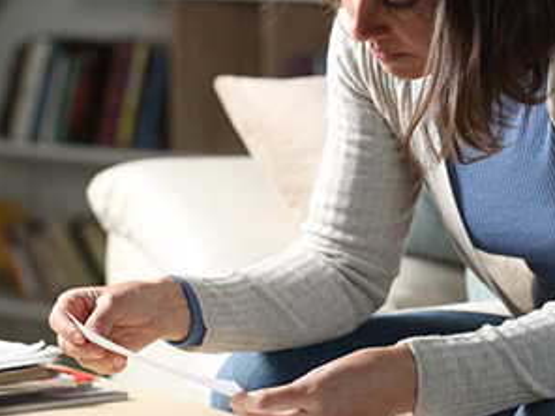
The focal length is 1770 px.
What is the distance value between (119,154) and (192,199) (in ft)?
5.86

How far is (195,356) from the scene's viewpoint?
2.10 m

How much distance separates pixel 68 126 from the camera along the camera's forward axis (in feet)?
14.0

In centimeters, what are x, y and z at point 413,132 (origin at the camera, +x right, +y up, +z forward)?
(12, 7, 154)

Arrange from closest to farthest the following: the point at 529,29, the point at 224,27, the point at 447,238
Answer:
the point at 529,29 < the point at 447,238 < the point at 224,27

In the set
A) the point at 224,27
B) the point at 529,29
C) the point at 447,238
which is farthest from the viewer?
the point at 224,27

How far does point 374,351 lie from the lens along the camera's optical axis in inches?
55.0

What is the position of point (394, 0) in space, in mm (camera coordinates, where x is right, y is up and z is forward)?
(94, 166, 1414)

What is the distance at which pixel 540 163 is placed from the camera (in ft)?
5.27

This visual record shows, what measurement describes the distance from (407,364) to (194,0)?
278cm

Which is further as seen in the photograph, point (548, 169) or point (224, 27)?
point (224, 27)

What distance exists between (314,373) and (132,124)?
2849 mm

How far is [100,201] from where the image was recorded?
254cm

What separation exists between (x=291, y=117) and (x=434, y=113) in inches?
34.3

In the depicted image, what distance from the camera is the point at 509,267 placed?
175cm

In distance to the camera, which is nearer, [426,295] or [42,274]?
[426,295]

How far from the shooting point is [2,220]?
4.42m

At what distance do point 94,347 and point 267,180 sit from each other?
3.13ft

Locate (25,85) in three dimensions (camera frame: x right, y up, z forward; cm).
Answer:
(-62, 30, 433)

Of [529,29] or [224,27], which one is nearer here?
[529,29]

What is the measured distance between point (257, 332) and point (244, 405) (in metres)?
0.30

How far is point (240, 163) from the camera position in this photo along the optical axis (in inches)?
101

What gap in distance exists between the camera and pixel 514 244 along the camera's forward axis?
5.51 feet
